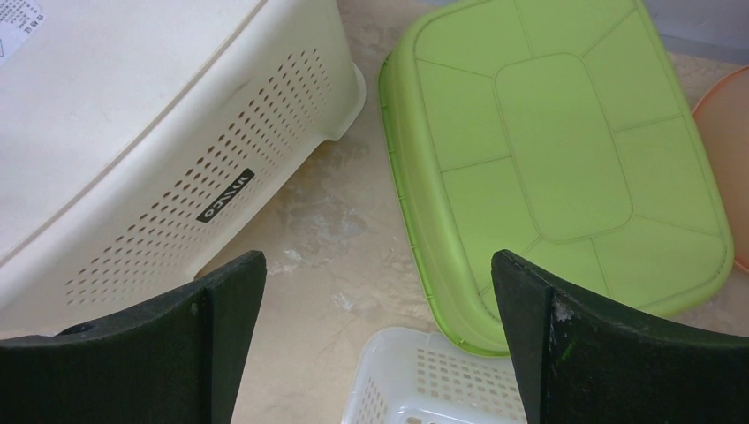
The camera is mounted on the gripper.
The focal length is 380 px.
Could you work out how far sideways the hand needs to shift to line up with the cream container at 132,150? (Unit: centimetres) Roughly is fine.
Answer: left: 14 cm
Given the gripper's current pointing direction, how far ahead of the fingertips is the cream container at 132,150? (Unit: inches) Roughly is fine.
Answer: 3 in
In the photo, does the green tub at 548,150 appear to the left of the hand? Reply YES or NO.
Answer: NO
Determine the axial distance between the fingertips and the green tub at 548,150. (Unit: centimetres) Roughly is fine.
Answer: 16 cm
